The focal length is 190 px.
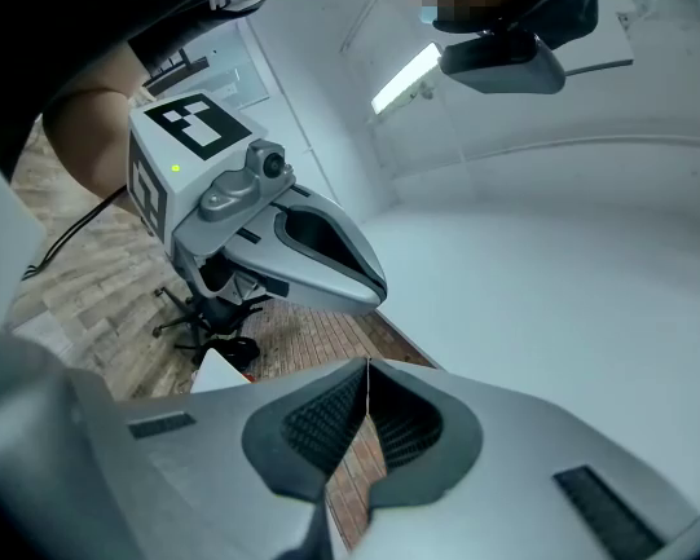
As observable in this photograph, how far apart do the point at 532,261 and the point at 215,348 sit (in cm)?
229.1

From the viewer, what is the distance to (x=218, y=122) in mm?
94

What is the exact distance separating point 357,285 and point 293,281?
4.0 cm

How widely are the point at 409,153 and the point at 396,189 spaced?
0.74 metres

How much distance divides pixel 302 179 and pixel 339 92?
1.51m

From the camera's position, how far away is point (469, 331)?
28.14 inches

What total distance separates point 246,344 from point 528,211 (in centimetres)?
254.2

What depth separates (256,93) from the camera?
6.459ft

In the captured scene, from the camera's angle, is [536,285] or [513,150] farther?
[513,150]

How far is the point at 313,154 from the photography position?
247.0 cm

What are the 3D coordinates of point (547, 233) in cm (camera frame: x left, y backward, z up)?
(-120.2, -82.7, 26.0)

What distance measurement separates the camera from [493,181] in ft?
4.62

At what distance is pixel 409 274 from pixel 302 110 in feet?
9.16

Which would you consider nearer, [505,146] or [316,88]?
[505,146]

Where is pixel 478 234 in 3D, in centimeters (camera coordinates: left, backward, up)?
(-93.5, -122.6, 32.0)

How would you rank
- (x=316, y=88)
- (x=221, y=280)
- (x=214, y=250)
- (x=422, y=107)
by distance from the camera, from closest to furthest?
(x=214, y=250) → (x=221, y=280) → (x=422, y=107) → (x=316, y=88)

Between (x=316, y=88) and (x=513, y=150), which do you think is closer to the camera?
(x=513, y=150)

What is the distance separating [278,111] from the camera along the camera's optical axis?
2130 mm

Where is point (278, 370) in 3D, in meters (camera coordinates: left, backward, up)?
(0.502, -1.299, -0.637)

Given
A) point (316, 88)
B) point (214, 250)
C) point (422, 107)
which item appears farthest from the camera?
point (316, 88)

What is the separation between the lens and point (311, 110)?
7.306 feet

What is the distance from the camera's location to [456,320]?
2.614ft

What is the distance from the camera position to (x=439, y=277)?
1092mm
